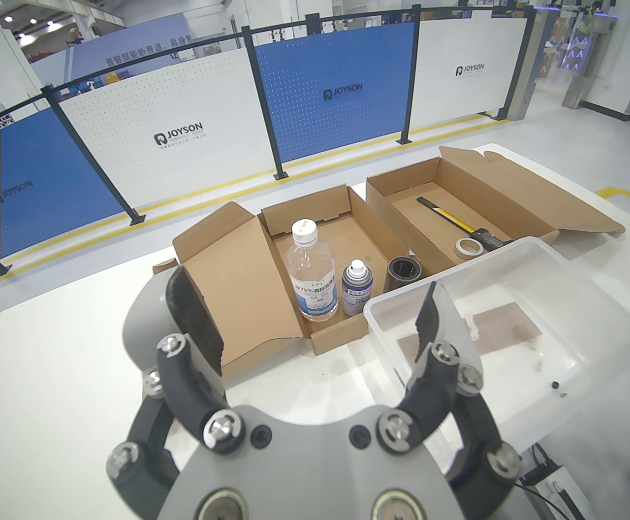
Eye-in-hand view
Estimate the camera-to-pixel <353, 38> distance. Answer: 182.1 cm
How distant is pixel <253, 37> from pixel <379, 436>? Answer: 249.5 cm
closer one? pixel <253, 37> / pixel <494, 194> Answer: pixel <494, 194>
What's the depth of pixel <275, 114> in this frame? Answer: 206.4 cm
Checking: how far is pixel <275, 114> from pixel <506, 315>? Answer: 233.1 cm
